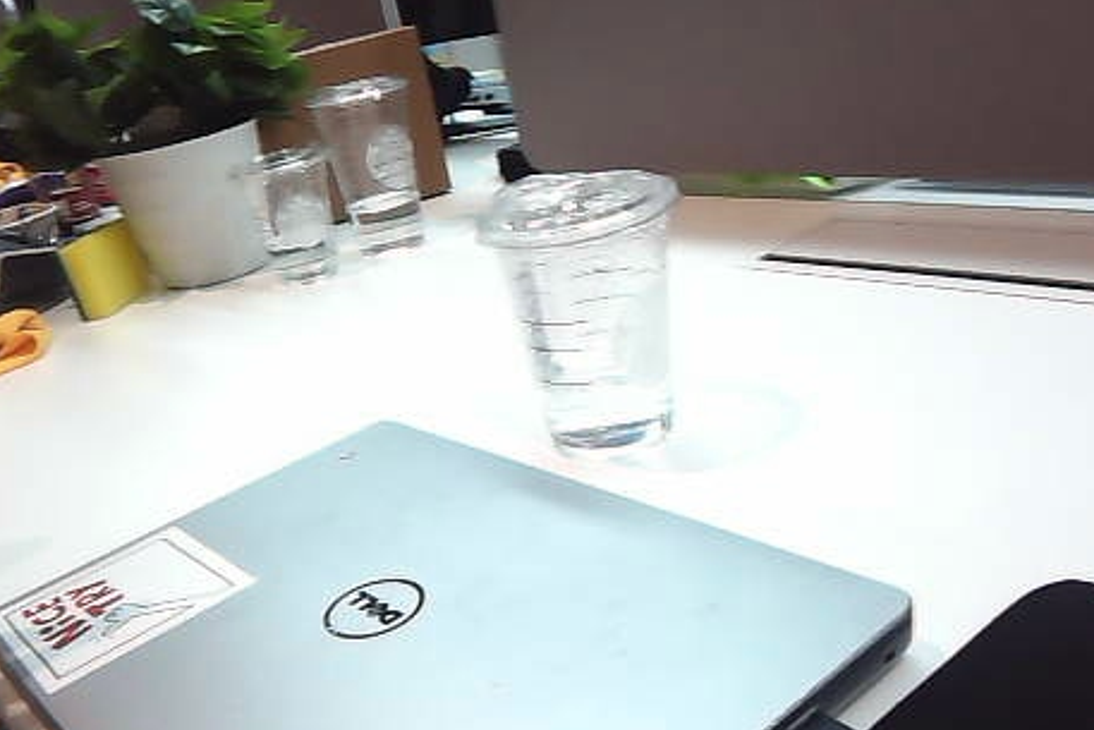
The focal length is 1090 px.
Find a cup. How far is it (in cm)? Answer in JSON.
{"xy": [578, 238], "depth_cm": 47.3}
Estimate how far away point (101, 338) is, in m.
0.97
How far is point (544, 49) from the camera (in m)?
1.04
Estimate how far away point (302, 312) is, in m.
0.91
